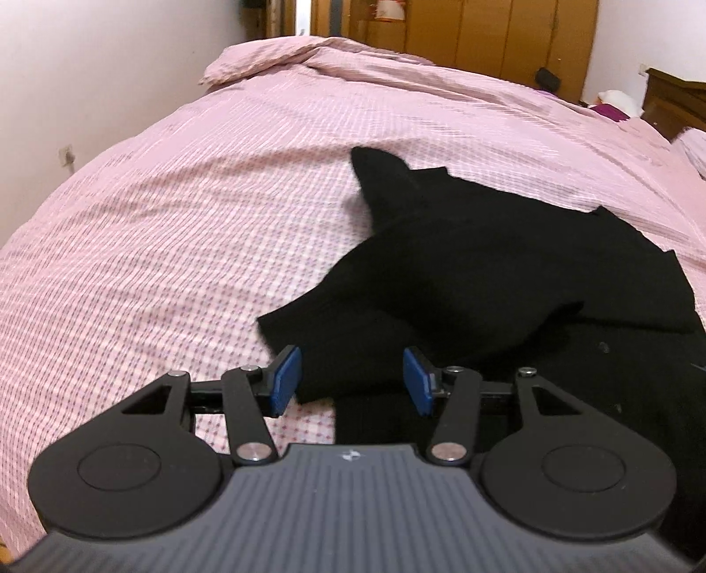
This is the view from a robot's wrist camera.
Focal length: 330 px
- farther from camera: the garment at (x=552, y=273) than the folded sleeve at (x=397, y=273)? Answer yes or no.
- Yes
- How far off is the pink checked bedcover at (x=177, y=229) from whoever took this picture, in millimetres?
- 293 mm or so.
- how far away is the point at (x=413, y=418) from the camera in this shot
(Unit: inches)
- It's roughly 7.1 in from the lens.
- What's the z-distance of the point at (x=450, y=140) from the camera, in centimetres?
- Maybe 45.9 cm.
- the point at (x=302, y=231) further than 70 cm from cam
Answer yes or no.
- No
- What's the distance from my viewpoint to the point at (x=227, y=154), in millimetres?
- Roughly 377 mm from the viewpoint.
